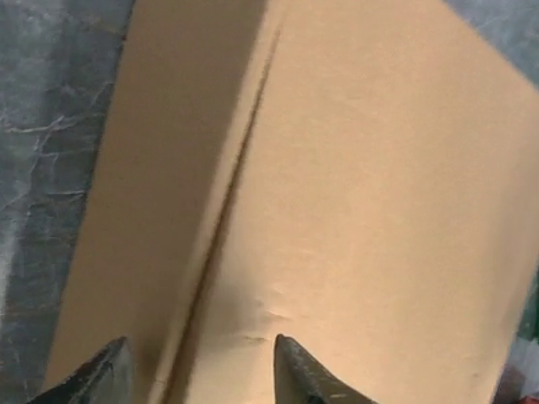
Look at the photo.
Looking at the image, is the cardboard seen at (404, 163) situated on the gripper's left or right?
Right.
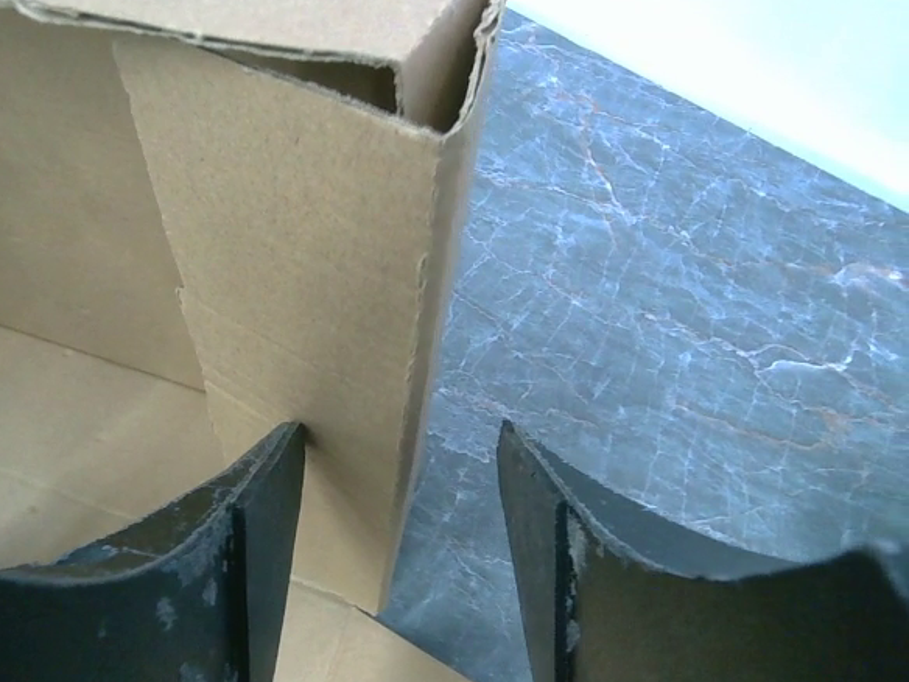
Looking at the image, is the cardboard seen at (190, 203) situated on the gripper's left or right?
Left.
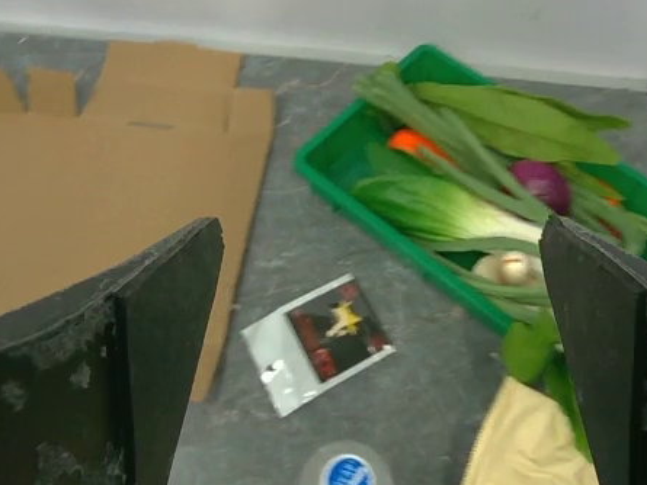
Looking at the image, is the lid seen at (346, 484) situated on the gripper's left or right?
Left.
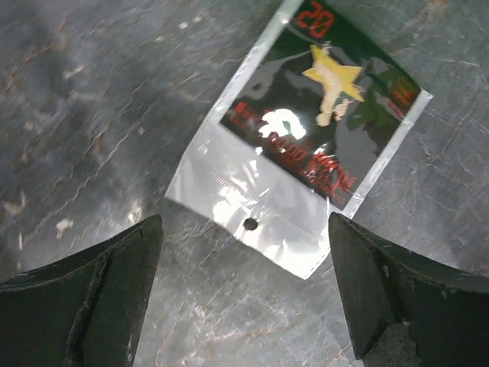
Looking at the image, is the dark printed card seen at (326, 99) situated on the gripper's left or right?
Right.
